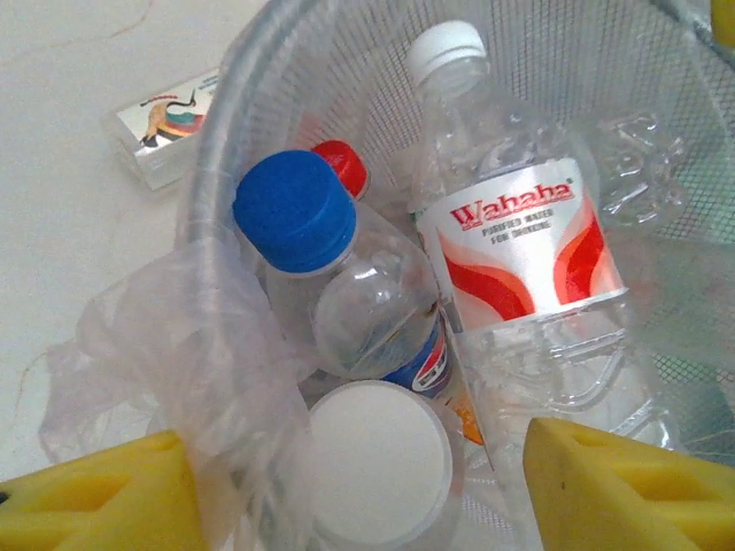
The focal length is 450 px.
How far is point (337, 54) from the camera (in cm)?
16.3
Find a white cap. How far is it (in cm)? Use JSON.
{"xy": [450, 40], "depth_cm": 17.2}
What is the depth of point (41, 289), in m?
0.326
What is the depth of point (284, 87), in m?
0.140
